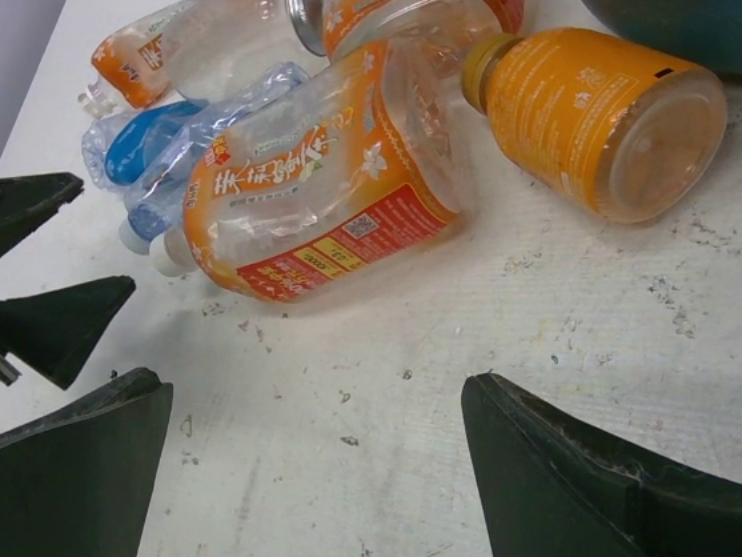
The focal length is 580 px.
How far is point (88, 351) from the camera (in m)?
0.36
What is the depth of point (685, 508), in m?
0.06
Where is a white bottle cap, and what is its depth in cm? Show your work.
Position in the image: (171, 268)
Opposite edges: (152, 242), (183, 273)
Span in pixels = √((183 − 152)² + (273 − 242)²) = 44 px
Actual span ≈ 2.7 cm
Distance = focal length × actual span ÷ span in pixels = 580 × 2.7 ÷ 44 = 35.6 cm
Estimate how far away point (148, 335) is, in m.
0.42
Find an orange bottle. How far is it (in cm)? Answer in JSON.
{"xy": [606, 111], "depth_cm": 20.9}
